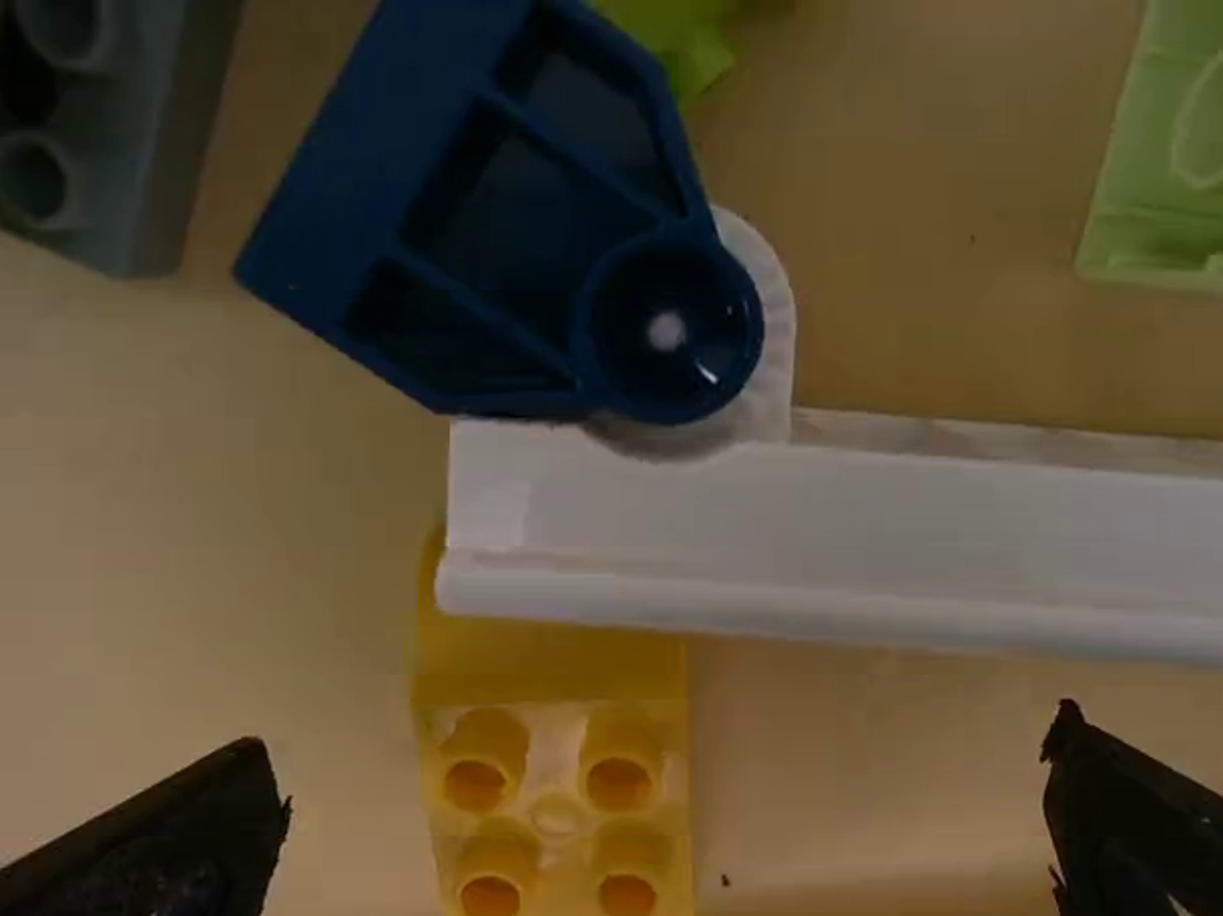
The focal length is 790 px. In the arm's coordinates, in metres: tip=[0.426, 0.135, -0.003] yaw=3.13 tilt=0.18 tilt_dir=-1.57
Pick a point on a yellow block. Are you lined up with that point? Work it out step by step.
Yellow block: pixel (559, 814)
Where the gripper would land: (663, 774)
Gap right in the image ≈ -0.013 m
Gap up in the image ≈ -0.005 m
Image right, in the arm's axes = (cos(yaw), sin(yaw)) = (cos(3.13), sin(3.13)) = (-1.000, 0.012)
Image up, in the arm's axes = (-sin(yaw), cos(yaw)) = (-0.012, -1.000)
Move = gap right × image right + gap up × image up = -0.013 × (-1.000, 0.012) + (-0.005) × (-0.012, -1.000) = (0.013, 0.005) m
Target = tip + move = (0.426, 0.135) + (0.013, 0.005) = (0.439, 0.140) m
Distance to move = √(0.013² + 0.005²) = 0.014 m
Lined up (within 0.02 m)? 0.014 < 0.02, so yes
